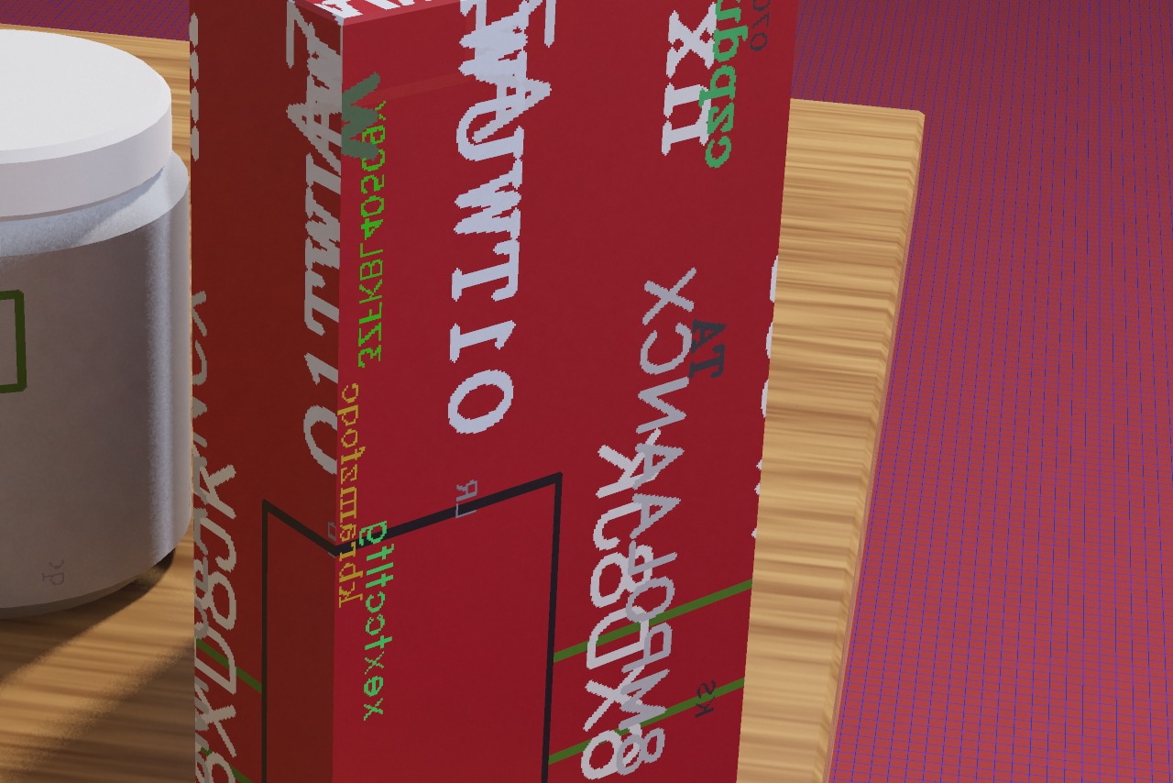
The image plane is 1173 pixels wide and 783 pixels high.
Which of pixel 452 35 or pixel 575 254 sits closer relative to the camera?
pixel 452 35

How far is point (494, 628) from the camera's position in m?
0.51

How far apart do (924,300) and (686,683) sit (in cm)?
253.7

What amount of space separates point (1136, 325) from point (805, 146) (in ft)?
7.08

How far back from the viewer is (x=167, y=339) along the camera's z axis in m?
0.64

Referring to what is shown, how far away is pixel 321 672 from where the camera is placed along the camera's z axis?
488 mm

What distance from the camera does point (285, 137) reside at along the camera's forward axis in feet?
1.50

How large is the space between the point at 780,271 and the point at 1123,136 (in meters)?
2.76

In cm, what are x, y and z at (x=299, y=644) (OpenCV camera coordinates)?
(-4.6, 4.0, 49.1)

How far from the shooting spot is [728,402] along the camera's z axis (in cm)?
52.3

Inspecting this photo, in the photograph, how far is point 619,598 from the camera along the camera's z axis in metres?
0.52

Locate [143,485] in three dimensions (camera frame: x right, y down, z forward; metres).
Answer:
(-0.093, 0.020, 0.642)

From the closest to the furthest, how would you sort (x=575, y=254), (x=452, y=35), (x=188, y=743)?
(x=452, y=35), (x=575, y=254), (x=188, y=743)

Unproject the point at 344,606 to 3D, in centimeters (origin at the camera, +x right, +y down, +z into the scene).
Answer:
(-3.8, 3.4, 48.1)

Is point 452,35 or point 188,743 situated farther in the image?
point 188,743

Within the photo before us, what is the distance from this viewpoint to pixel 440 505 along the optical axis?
48.7 cm

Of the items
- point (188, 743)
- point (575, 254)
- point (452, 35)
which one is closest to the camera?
point (452, 35)

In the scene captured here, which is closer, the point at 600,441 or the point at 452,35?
the point at 452,35

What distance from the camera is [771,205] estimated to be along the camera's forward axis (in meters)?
0.51

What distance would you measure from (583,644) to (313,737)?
52 millimetres

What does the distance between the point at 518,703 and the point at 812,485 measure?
0.696 ft

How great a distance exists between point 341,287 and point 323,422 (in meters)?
0.02

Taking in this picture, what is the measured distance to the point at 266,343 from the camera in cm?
47.6
